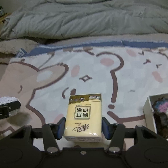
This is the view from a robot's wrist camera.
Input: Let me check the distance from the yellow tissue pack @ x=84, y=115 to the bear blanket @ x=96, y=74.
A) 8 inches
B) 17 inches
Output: A)
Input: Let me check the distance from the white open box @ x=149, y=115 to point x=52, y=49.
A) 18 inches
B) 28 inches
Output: A)
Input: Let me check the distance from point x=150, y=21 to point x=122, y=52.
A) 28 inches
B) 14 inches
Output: B)
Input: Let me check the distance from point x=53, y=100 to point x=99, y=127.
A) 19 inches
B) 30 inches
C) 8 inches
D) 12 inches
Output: C)
